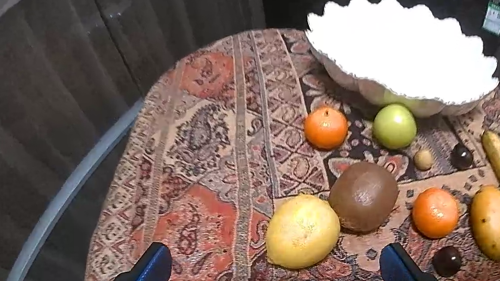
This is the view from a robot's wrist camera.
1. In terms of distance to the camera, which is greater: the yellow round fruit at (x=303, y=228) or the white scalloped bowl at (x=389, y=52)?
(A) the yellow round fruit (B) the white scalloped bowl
B
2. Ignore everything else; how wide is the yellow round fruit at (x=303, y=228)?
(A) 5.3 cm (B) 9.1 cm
A
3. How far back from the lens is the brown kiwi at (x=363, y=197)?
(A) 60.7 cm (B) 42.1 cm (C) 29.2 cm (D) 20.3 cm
D
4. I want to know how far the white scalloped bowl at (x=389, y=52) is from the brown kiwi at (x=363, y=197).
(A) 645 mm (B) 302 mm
B
